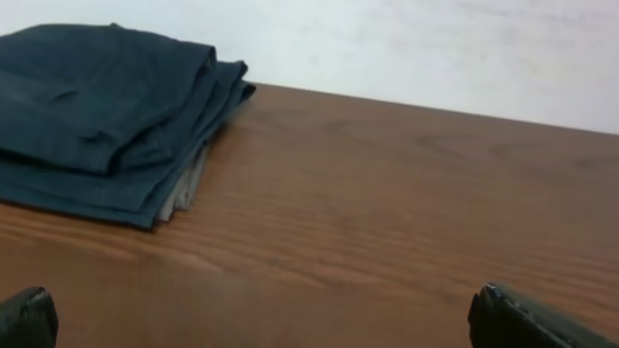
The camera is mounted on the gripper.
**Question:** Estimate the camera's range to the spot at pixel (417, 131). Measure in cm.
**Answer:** 56.0 cm

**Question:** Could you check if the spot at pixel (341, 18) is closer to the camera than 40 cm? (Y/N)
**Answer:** N

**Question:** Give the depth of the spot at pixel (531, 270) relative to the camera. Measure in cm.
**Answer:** 38.2 cm

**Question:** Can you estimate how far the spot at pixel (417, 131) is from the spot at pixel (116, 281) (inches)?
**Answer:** 15.6 in

